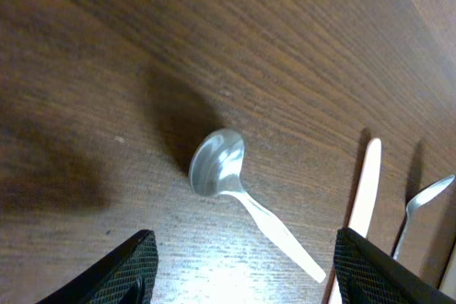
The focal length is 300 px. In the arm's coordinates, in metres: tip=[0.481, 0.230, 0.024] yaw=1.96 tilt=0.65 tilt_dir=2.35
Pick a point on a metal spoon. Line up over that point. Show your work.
Metal spoon: pixel (213, 176)
Going straight down, the gripper lands at: (197, 206)
Error right in the picture ≈ 0.001 m
Error up in the picture ≈ 0.016 m
Picture right, in the arm's axes = (cos(yaw), sin(yaw)) = (cos(1.96), sin(1.96)) = (-0.379, 0.925)
Picture up, in the arm's axes = (-sin(yaw), cos(yaw)) = (-0.925, -0.379)
Move = error right × picture right + error up × picture up = 0.001 × (-0.379, 0.925) + 0.016 × (-0.925, -0.379) = (-0.015, -0.005) m
Goal = tip + move = (0.481, 0.230) + (-0.015, -0.005) = (0.466, 0.225) m
Distance to move = √((-0.015)² + (-0.005)²) = 0.016 m
Lined up before the move (within 0.02 m)? 0.016 < 0.02, so yes
